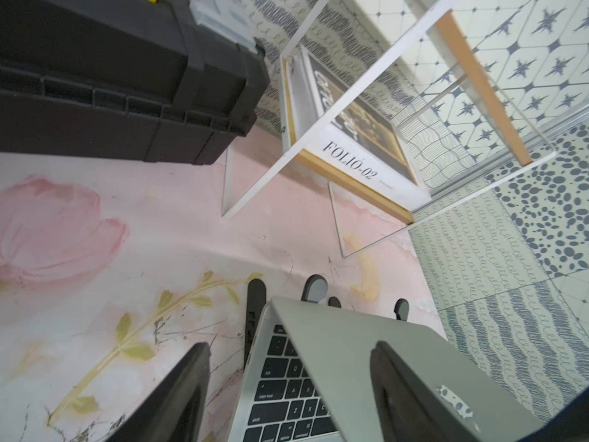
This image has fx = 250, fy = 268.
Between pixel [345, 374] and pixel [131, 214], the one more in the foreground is pixel [345, 374].
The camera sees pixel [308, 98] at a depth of 12.1 inches.
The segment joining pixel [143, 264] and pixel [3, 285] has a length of 4.2 inches.
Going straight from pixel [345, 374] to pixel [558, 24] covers 28.1 inches.
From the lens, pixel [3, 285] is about 8.1 inches away.
